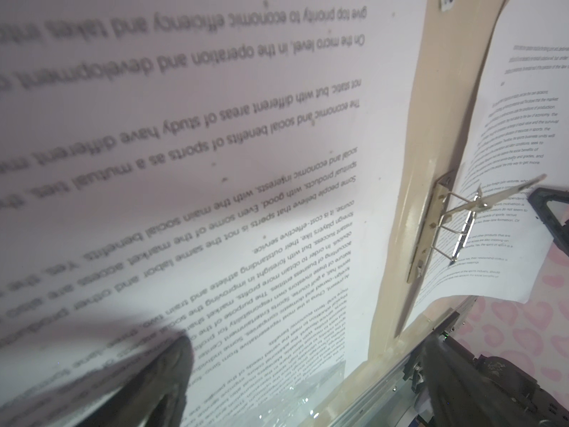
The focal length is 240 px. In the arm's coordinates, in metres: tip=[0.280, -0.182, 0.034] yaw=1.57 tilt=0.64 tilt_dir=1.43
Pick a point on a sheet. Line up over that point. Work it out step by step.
Sheet: pixel (191, 135)
Spot straight below the gripper: (267, 299)
Gap right in the image: about -0.018 m
Gap up in the image: about 0.075 m
Image right, in the arm's axes = (cos(yaw), sin(yaw)) = (cos(1.57), sin(1.57)) = (0.001, 1.000)
Image up, in the arm's axes = (-sin(yaw), cos(yaw)) = (-1.000, 0.001)
Move = gap right * image right + gap up * image up = -0.018 * (0.001, 1.000) + 0.075 * (-1.000, 0.001) = (-0.075, -0.018) m
New position = tip + move = (0.280, -0.182) + (-0.075, -0.018) = (0.205, -0.200) m
Length of the move = sqrt((-0.075)^2 + (-0.018)^2) = 0.077 m
Lined up before the move (within 0.02 m)? 0.077 >= 0.02, so no
